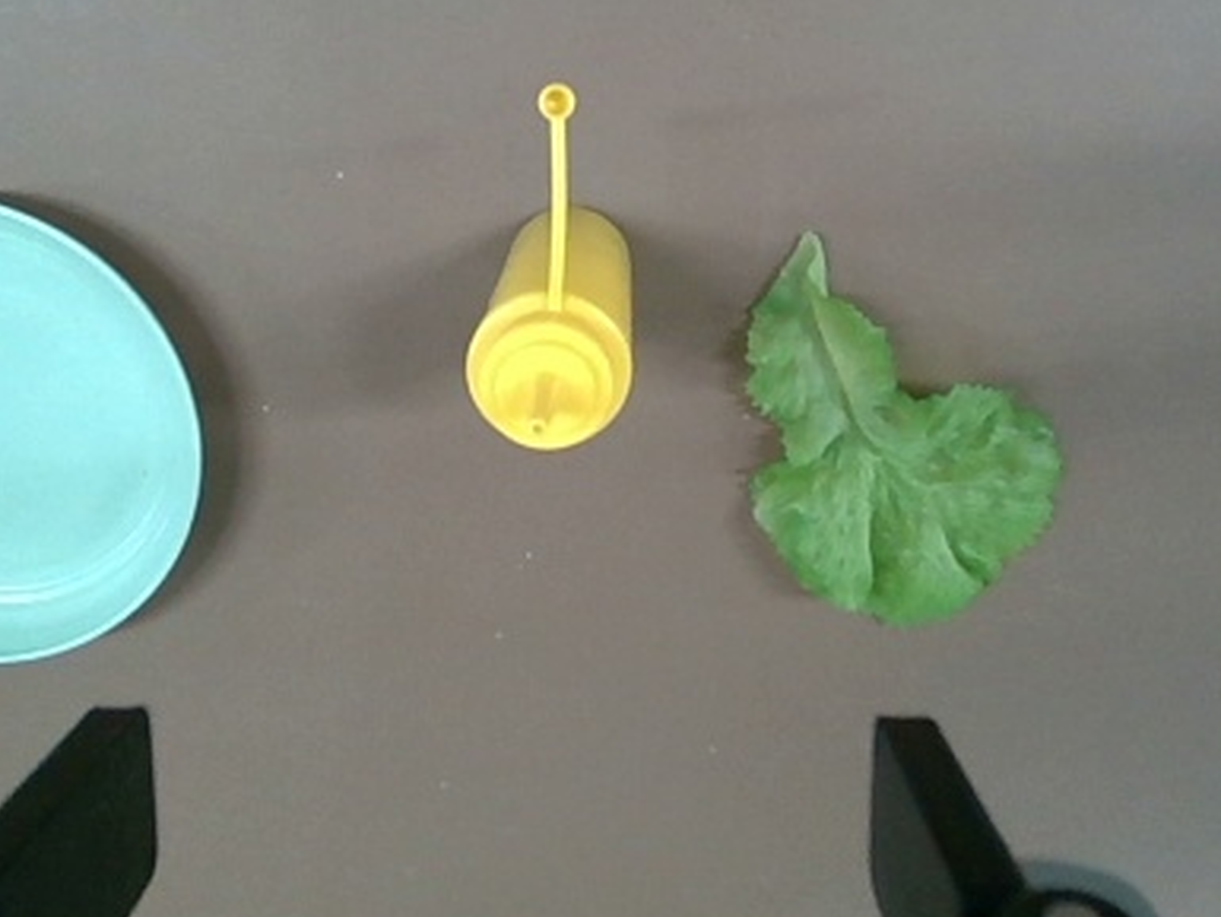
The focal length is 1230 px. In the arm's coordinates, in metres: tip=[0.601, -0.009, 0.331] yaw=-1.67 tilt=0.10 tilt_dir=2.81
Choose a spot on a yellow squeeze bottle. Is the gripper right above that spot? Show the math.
Yellow squeeze bottle: pixel (550, 353)
Going straight down, the gripper lands at: (573, 373)
Error right in the picture ≈ -0.006 m
Error up in the picture ≈ 0.006 m
Picture right, in the arm's axes = (cos(yaw), sin(yaw)) = (cos(-1.67), sin(-1.67)) = (-0.099, -0.995)
Picture up, in the arm's axes = (-sin(yaw), cos(yaw)) = (0.995, -0.099)
Move = error right × picture right + error up × picture up = -0.006 × (-0.099, -0.995) + 0.006 × (0.995, -0.099) = (0.007, 0.005) m
New position = tip + move = (0.601, -0.009) + (0.007, 0.005) = (0.608, -0.004) m
Length of the move = √(0.007² + 0.005²) = 0.009 m
Lined up (within 0.02 m)? 0.009 < 0.02, so yes
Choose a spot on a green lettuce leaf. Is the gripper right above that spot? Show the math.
Green lettuce leaf: pixel (902, 499)
Going straight down, the gripper lands at: (573, 373)
Error right in the picture ≈ 0.127 m
Error up in the picture ≈ -0.095 m
Picture right, in the arm's axes = (cos(yaw), sin(yaw)) = (cos(-1.67), sin(-1.67)) = (-0.099, -0.995)
Picture up, in the arm's axes = (-sin(yaw), cos(yaw)) = (0.995, -0.099)
Move = error right × picture right + error up × picture up = 0.127 × (-0.099, -0.995) + (-0.095) × (0.995, -0.099) = (-0.107, -0.117) m
New position = tip + move = (0.601, -0.009) + (-0.107, -0.117) = (0.494, -0.126) m
Length of the move = √((-0.107)² + (-0.117)²) = 0.159 m
Lined up (within 0.02 m)? 0.159 ≥ 0.02, so no
